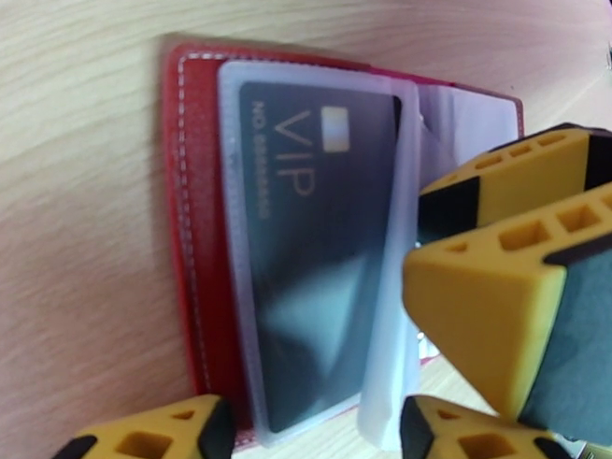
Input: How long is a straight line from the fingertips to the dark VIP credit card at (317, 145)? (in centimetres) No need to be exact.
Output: 7 cm
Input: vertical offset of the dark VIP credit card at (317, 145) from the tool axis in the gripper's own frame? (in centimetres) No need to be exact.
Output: up 6 cm
